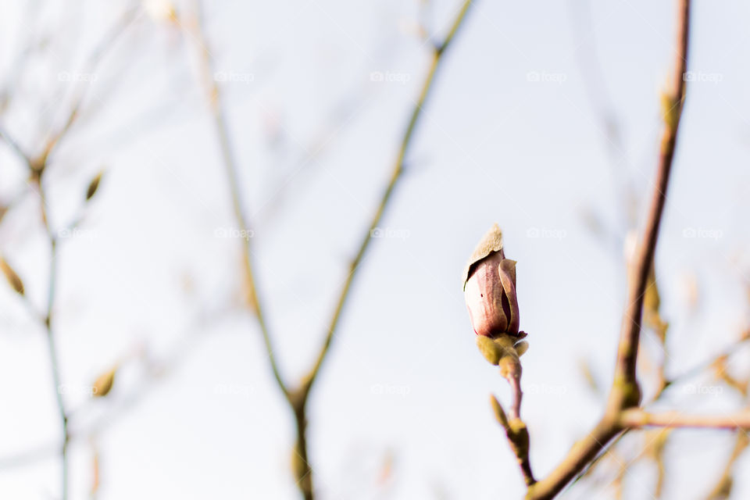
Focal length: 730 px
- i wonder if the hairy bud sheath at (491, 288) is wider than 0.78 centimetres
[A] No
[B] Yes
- [B]
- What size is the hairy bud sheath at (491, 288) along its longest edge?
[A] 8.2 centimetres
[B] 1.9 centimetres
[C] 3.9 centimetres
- [C]
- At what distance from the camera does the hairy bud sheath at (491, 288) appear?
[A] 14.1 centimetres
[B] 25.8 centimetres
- [B]
